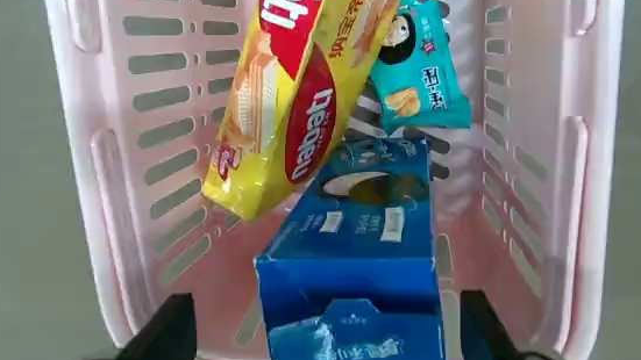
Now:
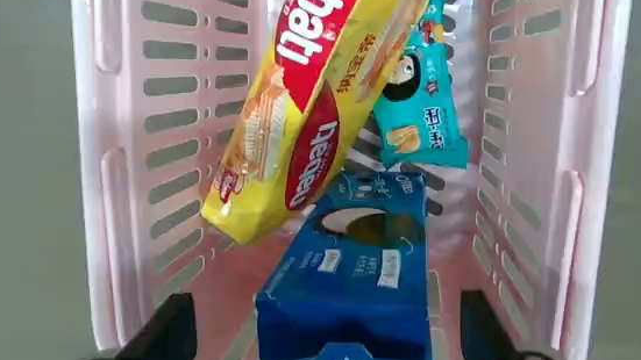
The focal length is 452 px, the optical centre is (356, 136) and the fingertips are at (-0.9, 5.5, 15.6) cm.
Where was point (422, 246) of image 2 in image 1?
[427, 203]
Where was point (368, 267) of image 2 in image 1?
[370, 225]
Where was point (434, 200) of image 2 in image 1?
[439, 163]
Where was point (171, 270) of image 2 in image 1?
[177, 250]
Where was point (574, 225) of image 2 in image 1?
[581, 171]
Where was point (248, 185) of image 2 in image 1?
[246, 159]
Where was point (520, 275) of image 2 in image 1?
[529, 228]
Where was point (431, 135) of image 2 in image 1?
[431, 96]
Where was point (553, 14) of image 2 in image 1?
out of view
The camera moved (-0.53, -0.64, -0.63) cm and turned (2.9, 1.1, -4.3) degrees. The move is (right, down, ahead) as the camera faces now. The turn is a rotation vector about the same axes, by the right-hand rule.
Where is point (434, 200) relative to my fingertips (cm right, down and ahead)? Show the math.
Match in image 1: (439, 163)
Lens distortion: small
With the camera's turn undone = (439, 163) rotated by (-2.9, -1.1, 4.3) degrees = (427, 192)
Disparity in y = 192 − 200 = -8 px, too small to triangulate
Estimated depth ≈ 32.1 cm
Right of the camera = (x − centre x) × depth ÷ focal length = (434 − 356) × 32.1 ÷ 452 = 5.5 cm
Down from the camera = (y − centre y) × depth ÷ focal length = (200 − 136) × 32.1 ÷ 452 = 4.5 cm
Offset = (right, down, depth) − fingertips = (5.5, 4.5, 32.1) − (-0.9, 5.5, 15.6) = (6.4, -1.0, 16.5) cm
Between the fingers? no
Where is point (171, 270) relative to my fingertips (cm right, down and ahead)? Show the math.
Match in image 1: (177, 250)
Lens distortion: small
With the camera's turn undone = (177, 250) rotated by (-2.9, -1.1, 4.3) degrees = (155, 261)
Disparity in x = 155 − 171 = -16 px
Pixels from centre = 155 − 356 = -201 px
Depth = (focal length × move right − pixels from centre × move ahead) ÷ disparity = (452 × (-0.53) − (-201) × (-0.63)) ÷ (-16) = (-239.56 − 126.63) ÷ (-16) = -366.19 ÷ (-16) = 22.9 cm
Right of the camera = (x − centre x) × depth ÷ focal length = (171 − 356) × 22.9 ÷ 452 = -9.4 cm
Down from the camera = (y − centre y) × depth ÷ focal length = (270 − 136) × 22.9 ÷ 452 = 6.8 cm
Offset = (right, down, depth) − fingertips = (-9.4, 6.8, 22.9) − (-0.9, 5.5, 15.6) = (-8.5, 1.3, 7.3) cm
Between the fingers? no
